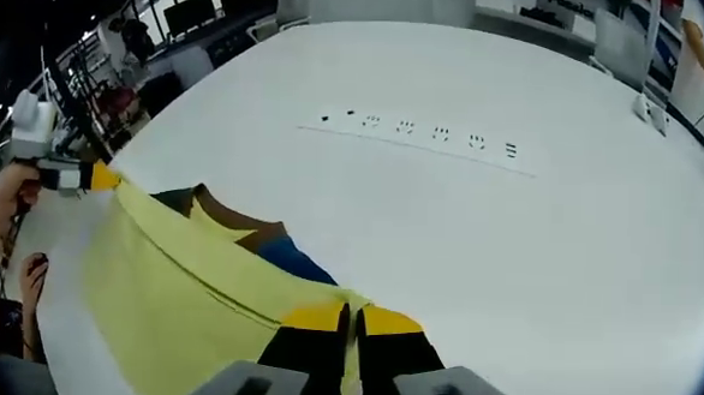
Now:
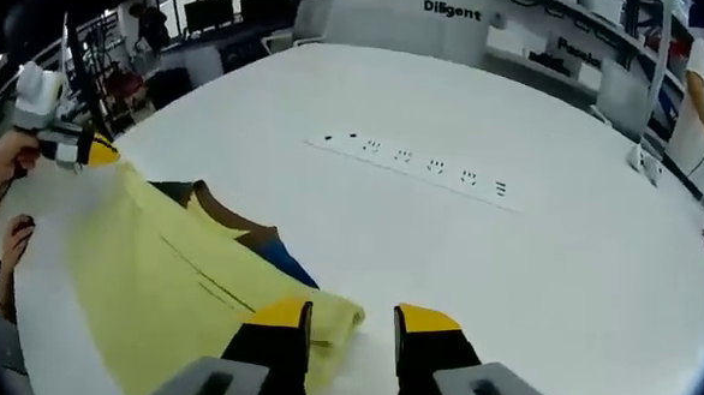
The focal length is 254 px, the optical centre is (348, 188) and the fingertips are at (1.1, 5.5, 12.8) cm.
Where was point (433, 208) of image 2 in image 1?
[442, 178]
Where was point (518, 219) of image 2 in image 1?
[528, 180]
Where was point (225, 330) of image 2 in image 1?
[244, 340]
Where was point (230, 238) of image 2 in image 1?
[234, 241]
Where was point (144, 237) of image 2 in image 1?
[152, 254]
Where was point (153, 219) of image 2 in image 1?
[158, 234]
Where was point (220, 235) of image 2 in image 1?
[225, 240]
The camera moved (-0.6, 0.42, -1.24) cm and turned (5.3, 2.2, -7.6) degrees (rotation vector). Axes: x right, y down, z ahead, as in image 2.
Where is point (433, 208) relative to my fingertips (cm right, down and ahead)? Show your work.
Match in image 1: (442, 178)
Lens distortion: small
With the camera's turn undone = (442, 178) rotated by (-5.3, -2.2, 7.6) degrees = (430, 213)
Disparity in y = 213 − 208 = 5 px, too small to triangulate
Depth by eye ≈ 24.2 cm
Right of the camera ≈ 8.4 cm
Down from the camera ≈ 1.9 cm
From the fingertips = (right, down, depth) − fingertips = (8.4, 1.9, 24.2) − (1.1, 5.5, 12.8) = (7.3, -3.6, 11.4) cm
Would the fingertips close on that exact spot? no
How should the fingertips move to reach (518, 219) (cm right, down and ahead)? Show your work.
Match in image 1: (528, 180)
Lens distortion: too large to triangulate
Depth by eye ≈ 22.7 cm
Right of the camera ≈ 18.3 cm
Down from the camera ≈ 3.3 cm
From the fingertips = (right, down, depth) − fingertips = (18.3, 3.3, 22.7) − (1.1, 5.5, 12.8) = (17.2, -2.2, 9.9) cm
Would the fingertips close on that exact spot? no
